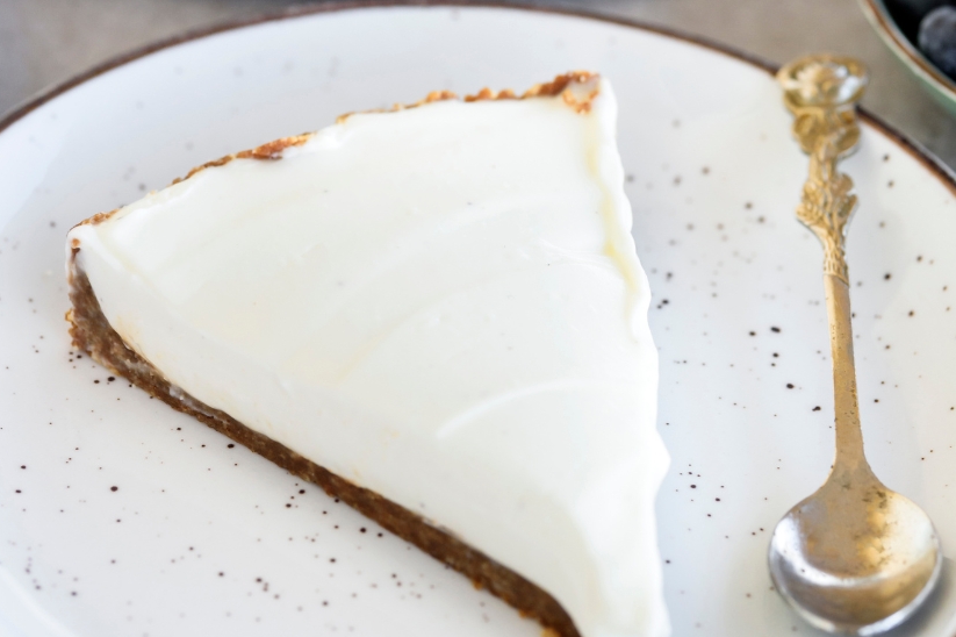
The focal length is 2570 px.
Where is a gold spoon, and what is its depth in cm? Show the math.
Pixel: (854, 510)
Opposite edges: (817, 56), (859, 631)
Span in pixels = √((859 - 817)² + (631 - 56)²) = 577 px
True span ≈ 9.5 cm
Depth = focal length · true span / span in pixels = 2570 · 9.5 / 577 = 42.3 cm
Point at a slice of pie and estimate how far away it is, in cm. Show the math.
Pixel: (418, 335)
Opposite edges: (167, 188), (659, 481)
Span in pixels = √((659 - 167)² + (481 - 188)²) = 573 px
True span ≈ 9.8 cm
Depth = focal length · true span / span in pixels = 2570 · 9.8 / 573 = 44.0 cm
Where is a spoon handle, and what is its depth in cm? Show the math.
Pixel: (831, 213)
Opposite edges: (820, 56), (848, 467)
Span in pixels = √((848 - 820)² + (467 - 56)²) = 412 px
True span ≈ 7.9 cm
Depth = focal length · true span / span in pixels = 2570 · 7.9 / 412 = 49.3 cm
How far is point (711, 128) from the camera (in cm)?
50.6
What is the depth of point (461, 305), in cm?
43.6
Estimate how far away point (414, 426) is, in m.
0.422
